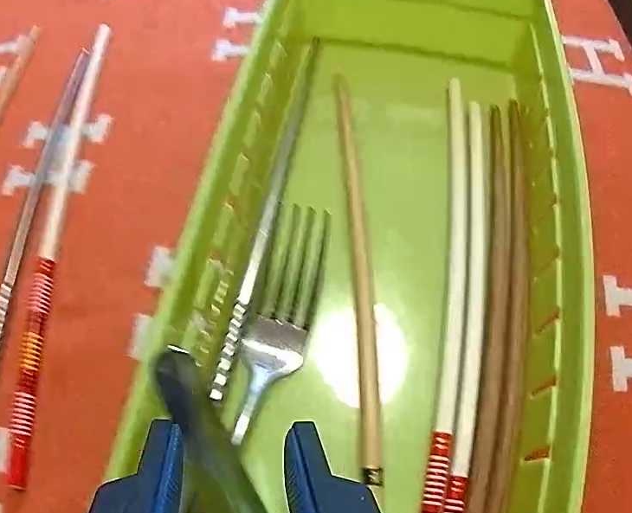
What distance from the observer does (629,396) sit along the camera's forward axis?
0.172m

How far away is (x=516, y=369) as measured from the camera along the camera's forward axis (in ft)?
0.574

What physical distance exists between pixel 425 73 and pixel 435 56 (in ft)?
0.048

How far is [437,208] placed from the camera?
208 millimetres

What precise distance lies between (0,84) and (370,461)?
28.3 cm

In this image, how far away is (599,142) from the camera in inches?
8.91

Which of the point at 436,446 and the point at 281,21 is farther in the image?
the point at 281,21

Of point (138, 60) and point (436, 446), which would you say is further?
point (138, 60)

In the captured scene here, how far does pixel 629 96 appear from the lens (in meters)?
0.242

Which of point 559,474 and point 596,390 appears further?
point 596,390

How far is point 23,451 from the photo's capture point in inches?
6.51

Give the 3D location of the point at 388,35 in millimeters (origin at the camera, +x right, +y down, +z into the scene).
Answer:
(40, -113, 253)

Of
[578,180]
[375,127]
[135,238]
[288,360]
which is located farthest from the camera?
[375,127]

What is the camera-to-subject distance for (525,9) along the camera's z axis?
222mm

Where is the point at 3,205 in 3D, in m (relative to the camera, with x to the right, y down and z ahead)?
(-0.146, -0.028, 0.220)

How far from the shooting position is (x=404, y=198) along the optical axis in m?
0.211

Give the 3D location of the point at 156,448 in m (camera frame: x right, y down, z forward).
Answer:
(-0.031, 0.038, 0.096)

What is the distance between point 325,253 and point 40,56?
215 mm

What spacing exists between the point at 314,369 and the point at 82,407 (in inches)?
3.40

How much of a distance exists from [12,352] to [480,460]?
181 mm

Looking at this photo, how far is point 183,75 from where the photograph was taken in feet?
0.824

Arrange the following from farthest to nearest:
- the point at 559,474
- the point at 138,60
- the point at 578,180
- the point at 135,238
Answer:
the point at 138,60 > the point at 135,238 > the point at 578,180 > the point at 559,474

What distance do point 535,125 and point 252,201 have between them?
0.402 ft
